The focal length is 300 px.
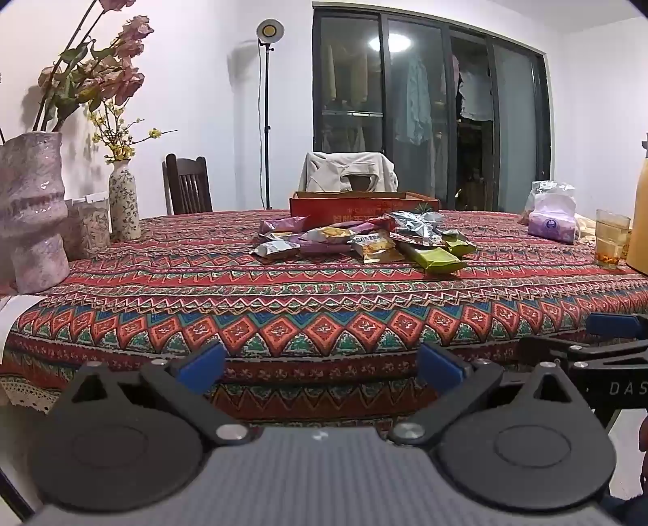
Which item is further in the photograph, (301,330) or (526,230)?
(526,230)

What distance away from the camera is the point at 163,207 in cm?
100.9

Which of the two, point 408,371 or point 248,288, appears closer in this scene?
point 408,371

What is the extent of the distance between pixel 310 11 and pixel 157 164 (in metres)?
1.937

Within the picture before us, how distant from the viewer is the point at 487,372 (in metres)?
0.077

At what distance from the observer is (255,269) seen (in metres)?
0.397

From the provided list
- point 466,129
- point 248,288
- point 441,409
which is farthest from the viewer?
point 466,129

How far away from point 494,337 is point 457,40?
9.846ft

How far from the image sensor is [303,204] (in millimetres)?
608

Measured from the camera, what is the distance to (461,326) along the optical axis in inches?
9.58

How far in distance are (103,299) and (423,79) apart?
10.041 ft

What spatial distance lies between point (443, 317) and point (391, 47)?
2669mm

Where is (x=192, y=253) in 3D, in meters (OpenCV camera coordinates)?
(-0.217, -0.028, 0.476)

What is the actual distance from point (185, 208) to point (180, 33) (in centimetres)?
81.8

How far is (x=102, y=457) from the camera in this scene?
0.040m

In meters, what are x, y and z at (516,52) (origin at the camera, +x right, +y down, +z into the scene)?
(1.886, -2.098, 1.879)

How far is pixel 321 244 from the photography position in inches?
17.29

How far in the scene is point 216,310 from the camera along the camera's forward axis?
0.280 m

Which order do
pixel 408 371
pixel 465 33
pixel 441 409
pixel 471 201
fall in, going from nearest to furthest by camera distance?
pixel 441 409 → pixel 408 371 → pixel 465 33 → pixel 471 201

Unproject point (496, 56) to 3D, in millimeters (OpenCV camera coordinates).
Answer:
(1628, -1985, 1919)

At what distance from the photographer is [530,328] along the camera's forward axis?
0.242m

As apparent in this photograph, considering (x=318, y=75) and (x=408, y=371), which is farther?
(x=318, y=75)

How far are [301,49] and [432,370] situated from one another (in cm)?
245.4
